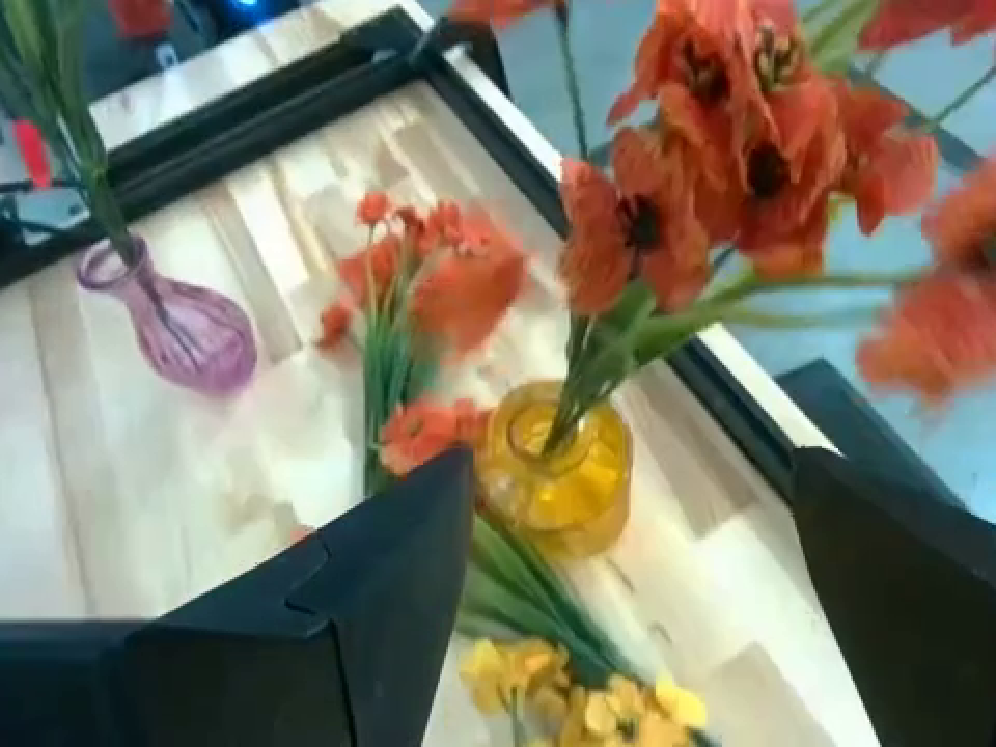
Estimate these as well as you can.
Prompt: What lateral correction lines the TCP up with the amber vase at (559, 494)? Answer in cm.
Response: 2 centimeters to the left.

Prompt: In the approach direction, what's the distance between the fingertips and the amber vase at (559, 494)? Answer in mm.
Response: 153 millimeters.

